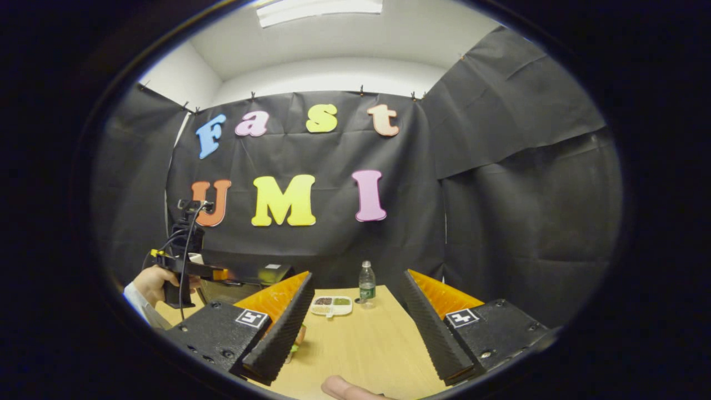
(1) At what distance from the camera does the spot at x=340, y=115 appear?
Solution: 100.3 centimeters
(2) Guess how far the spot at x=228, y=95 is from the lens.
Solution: 97.9 centimeters
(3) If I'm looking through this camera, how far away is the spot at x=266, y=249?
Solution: 83.8 centimeters
